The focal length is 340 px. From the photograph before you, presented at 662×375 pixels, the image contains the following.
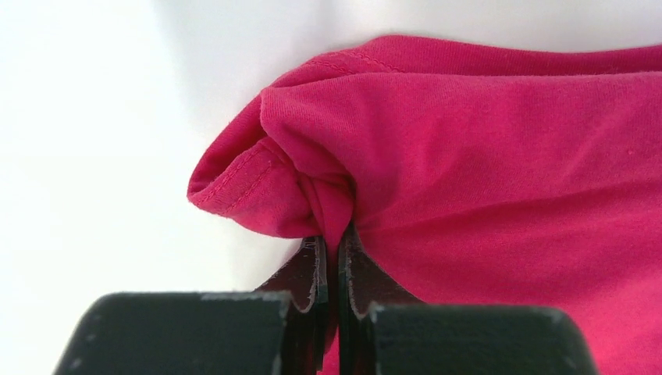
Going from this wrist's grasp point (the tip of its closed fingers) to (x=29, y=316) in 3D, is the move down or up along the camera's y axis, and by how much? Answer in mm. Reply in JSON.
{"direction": "down", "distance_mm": 59}

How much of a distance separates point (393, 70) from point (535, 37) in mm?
53

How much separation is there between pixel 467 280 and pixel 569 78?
0.280ft

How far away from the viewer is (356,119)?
11.4cm

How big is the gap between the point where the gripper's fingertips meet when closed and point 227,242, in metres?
0.056

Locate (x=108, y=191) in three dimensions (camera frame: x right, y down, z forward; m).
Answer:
(-0.112, 0.000, 0.164)

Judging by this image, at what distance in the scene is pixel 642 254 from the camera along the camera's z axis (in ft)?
0.446

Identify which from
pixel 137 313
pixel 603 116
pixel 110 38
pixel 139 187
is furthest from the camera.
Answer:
pixel 139 187

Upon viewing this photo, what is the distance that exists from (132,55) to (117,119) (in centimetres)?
3.0

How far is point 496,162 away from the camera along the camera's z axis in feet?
0.406

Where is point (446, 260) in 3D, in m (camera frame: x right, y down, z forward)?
(0.046, 0.029, 0.140)

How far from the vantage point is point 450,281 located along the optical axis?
0.144m

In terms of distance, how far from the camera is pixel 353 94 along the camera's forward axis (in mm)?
113

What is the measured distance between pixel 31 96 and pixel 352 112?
0.488ft

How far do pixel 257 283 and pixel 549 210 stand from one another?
0.453 ft

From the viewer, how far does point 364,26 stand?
0.413 feet

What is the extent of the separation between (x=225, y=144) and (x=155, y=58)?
5.5 cm

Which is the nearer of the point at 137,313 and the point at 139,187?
the point at 137,313

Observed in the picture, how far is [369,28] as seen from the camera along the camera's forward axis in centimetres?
12.6

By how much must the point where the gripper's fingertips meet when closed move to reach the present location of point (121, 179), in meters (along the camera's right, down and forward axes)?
(-0.102, -0.023, 0.011)

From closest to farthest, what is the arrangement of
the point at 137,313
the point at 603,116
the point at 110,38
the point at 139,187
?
1. the point at 137,313
2. the point at 603,116
3. the point at 110,38
4. the point at 139,187

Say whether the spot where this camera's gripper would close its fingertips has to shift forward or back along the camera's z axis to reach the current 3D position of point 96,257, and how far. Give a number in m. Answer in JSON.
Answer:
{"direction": "forward", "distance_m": 0.030}

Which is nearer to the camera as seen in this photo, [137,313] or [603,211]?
[137,313]

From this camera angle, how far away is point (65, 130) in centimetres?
15.5

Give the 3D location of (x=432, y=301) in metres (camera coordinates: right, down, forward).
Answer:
(0.042, 0.049, 0.147)

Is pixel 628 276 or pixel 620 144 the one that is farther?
pixel 628 276

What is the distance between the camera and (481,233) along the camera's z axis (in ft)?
0.442
